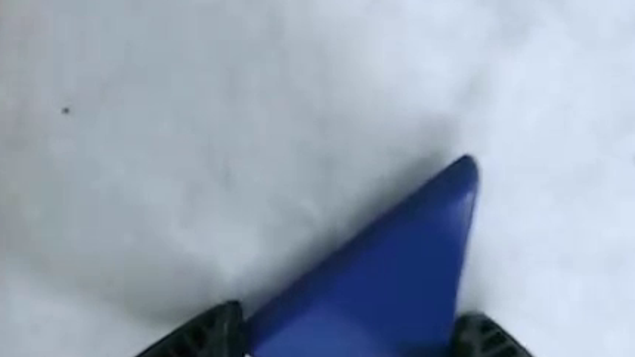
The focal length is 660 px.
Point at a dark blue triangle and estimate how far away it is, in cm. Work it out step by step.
Location: (356, 335)
Opposite edges: (290, 288), (452, 320)
Size in the image = √((452 − 290)² + (320 − 288)²) = 165 px
True size ≈ 2.6 cm
Distance from the camera = focal length × true size ÷ size in the image = 660 × 2.6 ÷ 165 = 10.4 cm
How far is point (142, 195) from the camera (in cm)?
10.1
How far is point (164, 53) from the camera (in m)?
0.089
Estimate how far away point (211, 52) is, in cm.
8.9
